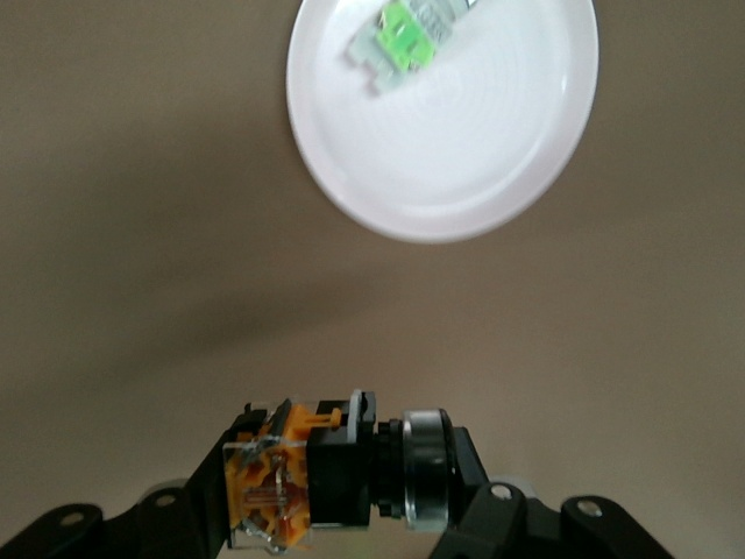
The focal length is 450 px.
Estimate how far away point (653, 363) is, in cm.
41.2
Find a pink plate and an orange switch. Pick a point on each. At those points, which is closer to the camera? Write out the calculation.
Pink plate: pixel (467, 151), depth ≈ 29.6 cm
Orange switch: pixel (331, 478), depth ≈ 12.3 cm
Compare the depths: 12.3 < 29.6
Closer: orange switch
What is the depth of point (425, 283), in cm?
33.8
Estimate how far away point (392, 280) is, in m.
0.333
